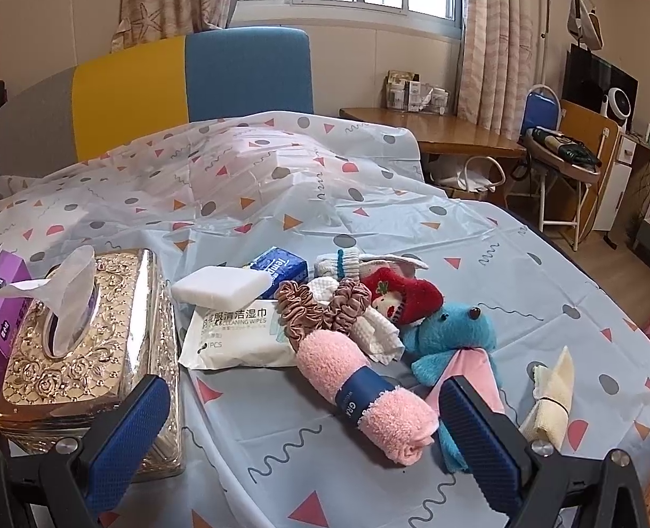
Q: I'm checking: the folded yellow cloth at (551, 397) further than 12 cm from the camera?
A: yes
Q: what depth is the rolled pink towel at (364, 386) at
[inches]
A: approx. 9.0 in
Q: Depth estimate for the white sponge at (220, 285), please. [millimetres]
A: approx. 292 mm
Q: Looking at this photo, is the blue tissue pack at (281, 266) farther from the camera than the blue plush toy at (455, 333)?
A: yes
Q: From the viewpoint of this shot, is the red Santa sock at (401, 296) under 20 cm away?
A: no
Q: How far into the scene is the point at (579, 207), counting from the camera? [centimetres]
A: approx. 143.2 cm
